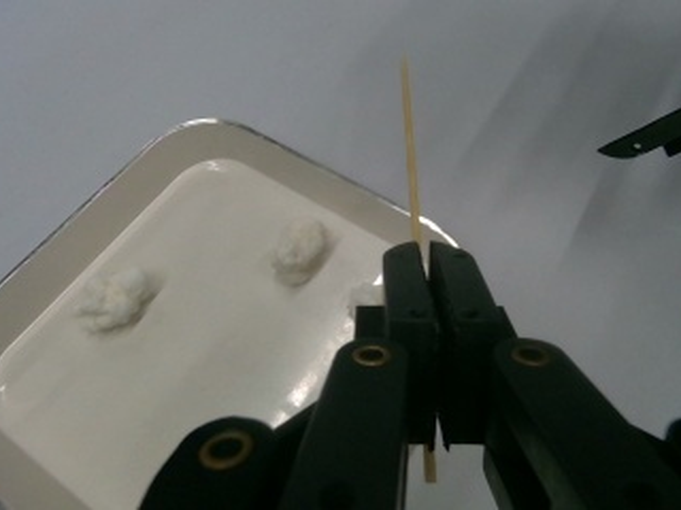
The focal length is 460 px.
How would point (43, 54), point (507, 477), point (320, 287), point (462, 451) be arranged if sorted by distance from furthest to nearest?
point (43, 54) → point (320, 287) → point (462, 451) → point (507, 477)

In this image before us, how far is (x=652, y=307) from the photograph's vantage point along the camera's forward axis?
170 millimetres

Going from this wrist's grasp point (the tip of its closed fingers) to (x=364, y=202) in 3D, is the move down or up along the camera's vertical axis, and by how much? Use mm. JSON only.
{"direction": "up", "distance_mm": 28}

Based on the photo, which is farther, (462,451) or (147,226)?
(147,226)

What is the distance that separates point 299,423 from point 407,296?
0.030 meters

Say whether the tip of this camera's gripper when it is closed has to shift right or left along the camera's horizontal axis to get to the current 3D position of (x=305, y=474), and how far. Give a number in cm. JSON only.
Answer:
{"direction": "left", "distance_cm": 2.2}

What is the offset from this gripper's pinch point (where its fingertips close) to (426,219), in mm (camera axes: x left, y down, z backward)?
(-18, -22, -81)

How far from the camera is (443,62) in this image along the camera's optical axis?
0.237m

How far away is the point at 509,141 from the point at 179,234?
0.153 metres

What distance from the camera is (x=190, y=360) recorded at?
17.4 cm

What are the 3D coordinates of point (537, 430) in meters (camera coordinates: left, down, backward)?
(-0.024, 0.021, -0.054)

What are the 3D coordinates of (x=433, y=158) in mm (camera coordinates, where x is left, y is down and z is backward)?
(-43, -45, -210)

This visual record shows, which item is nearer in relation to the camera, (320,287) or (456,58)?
(320,287)

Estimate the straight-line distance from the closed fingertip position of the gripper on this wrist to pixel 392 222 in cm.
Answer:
7.2

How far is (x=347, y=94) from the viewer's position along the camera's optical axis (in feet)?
0.759

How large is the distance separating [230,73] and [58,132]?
0.087 metres

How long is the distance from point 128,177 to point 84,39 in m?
0.121

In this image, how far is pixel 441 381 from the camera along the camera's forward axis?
8.0 centimetres

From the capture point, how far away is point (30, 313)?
18.4 cm

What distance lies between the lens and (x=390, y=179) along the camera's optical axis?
0.206 metres

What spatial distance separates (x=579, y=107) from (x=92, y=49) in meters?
0.256

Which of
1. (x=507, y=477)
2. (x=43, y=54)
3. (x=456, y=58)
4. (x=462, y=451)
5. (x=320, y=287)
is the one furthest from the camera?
(x=43, y=54)

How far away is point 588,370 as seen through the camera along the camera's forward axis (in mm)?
162

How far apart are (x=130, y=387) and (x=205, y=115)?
0.429 ft

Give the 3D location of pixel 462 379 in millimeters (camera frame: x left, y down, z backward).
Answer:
(-20, 20, -74)

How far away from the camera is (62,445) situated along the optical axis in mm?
165

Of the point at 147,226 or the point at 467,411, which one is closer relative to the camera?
the point at 467,411
